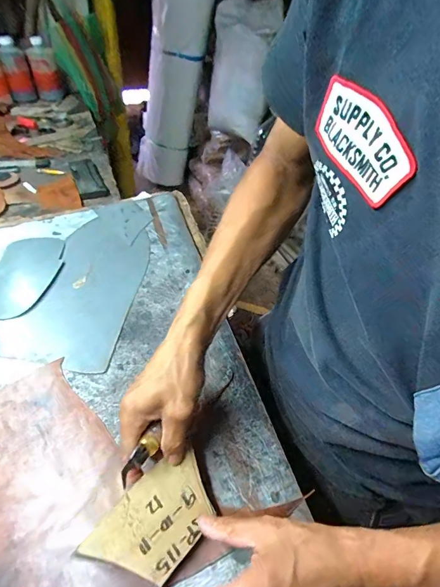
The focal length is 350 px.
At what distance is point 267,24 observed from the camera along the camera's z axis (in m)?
1.90

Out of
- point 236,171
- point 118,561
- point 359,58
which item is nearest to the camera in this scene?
point 359,58

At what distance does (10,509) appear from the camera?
33.6cm

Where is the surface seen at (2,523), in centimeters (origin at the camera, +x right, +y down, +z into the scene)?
(-20.2, 21.5, 32.9)

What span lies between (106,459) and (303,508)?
20.6 cm

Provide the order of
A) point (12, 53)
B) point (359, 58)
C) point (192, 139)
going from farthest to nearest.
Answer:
1. point (192, 139)
2. point (12, 53)
3. point (359, 58)

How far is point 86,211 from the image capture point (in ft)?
2.12

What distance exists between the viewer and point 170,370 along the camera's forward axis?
318mm

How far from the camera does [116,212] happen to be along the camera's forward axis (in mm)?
639

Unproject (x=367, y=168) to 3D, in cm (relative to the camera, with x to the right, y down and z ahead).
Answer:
(9.2, -7.8, 22.2)

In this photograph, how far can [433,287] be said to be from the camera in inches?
8.17

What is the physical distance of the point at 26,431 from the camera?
1.269ft

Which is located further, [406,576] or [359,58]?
[406,576]

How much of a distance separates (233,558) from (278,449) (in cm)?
10.9

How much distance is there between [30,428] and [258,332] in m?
0.33

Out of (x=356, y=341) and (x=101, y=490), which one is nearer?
(x=356, y=341)

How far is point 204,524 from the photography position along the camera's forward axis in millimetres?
299

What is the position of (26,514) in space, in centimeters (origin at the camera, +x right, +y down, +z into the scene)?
(-18.3, 21.0, 33.4)

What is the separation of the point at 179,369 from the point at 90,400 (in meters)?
0.16

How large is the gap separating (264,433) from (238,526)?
0.11 meters

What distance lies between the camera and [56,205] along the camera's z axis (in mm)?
728

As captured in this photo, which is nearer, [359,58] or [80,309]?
[359,58]

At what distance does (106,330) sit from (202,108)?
2214 mm
